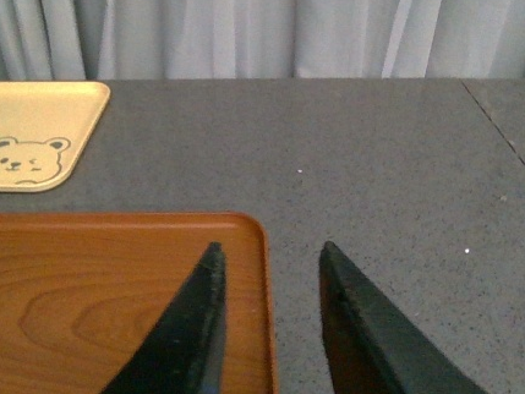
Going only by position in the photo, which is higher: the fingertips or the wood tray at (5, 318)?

The fingertips

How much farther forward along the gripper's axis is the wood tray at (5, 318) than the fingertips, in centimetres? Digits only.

17.5

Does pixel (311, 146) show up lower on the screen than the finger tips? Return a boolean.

False

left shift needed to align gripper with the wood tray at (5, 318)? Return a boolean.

True

